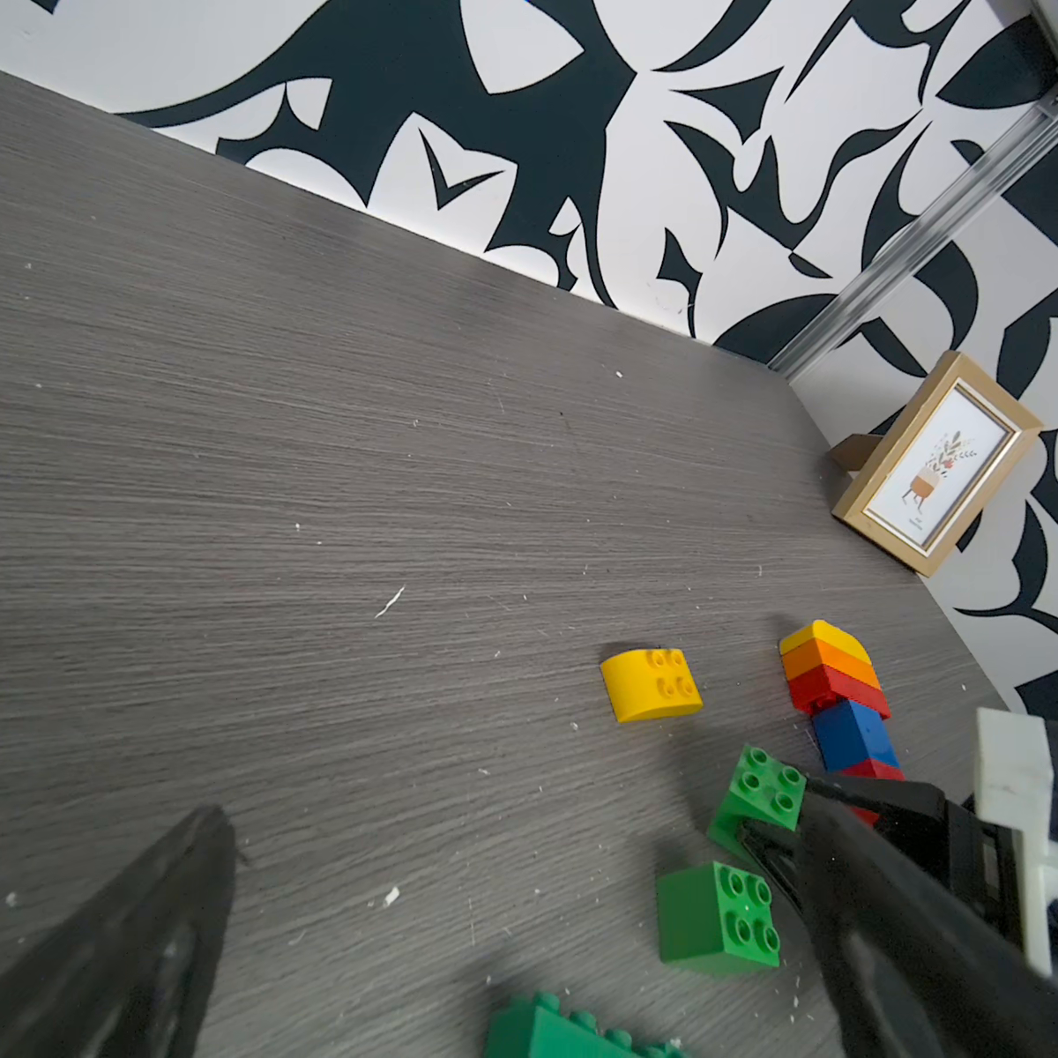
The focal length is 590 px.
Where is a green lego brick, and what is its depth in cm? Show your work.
Position in the image: (716, 901)
Endpoints: (658, 928), (770, 911)
Apparent size = √((770 - 658)² + (928 - 911)²) = 113 px
Actual size ≈ 4.9 cm
Depth = focal length · actual size / apparent size = 590 · 4.9 / 113 = 25.6 cm
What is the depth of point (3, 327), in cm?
26.8
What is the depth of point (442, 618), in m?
0.30
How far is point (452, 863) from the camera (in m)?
0.24
